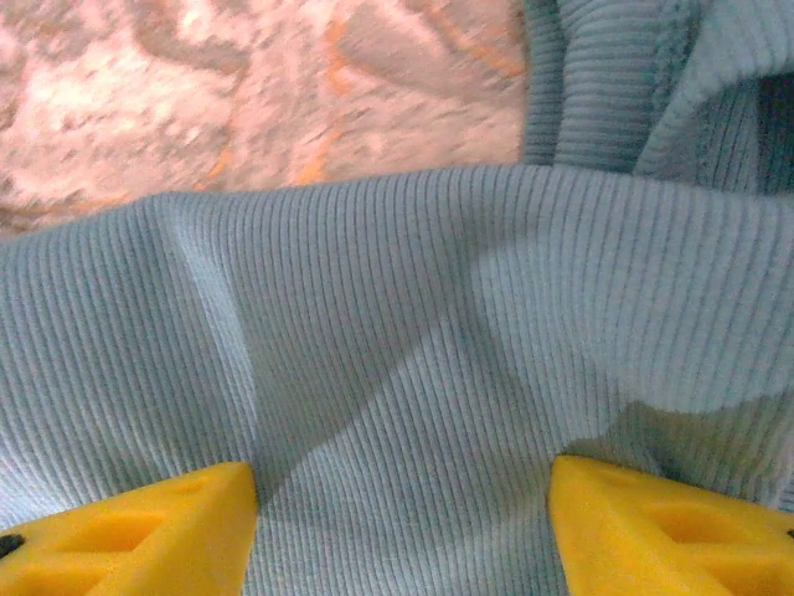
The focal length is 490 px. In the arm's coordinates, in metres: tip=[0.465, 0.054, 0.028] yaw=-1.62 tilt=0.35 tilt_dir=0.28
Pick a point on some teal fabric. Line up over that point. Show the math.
Teal fabric: pixel (395, 342)
Spot straight below the gripper: (404, 482)
Error right in the picture ~ 0.000 m
Error up in the picture ~ 0.029 m
Picture right, in the arm's axes = (cos(yaw), sin(yaw)) = (cos(-1.62), sin(-1.62)) = (-0.049, -0.999)
Picture up, in the arm's axes = (-sin(yaw), cos(yaw)) = (0.999, -0.049)
Move = error right * picture right + error up * picture up = 0.000 * (-0.049, -0.999) + 0.029 * (0.999, -0.049) = (0.029, -0.001) m
Goal = tip + move = (0.465, 0.054) + (0.029, -0.001) = (0.494, 0.053) m
Length of the move = sqrt(0.029**2 + (-0.001)**2) = 0.029 m
Lined up to begin with (within 0.02 m)? 0.029 >= 0.02, so no
